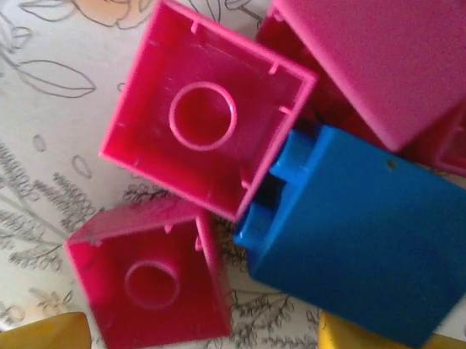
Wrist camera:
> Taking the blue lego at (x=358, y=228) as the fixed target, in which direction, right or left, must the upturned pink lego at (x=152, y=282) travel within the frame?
right
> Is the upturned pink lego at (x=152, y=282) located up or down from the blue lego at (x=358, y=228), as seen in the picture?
down
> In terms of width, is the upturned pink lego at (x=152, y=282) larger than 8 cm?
Nope
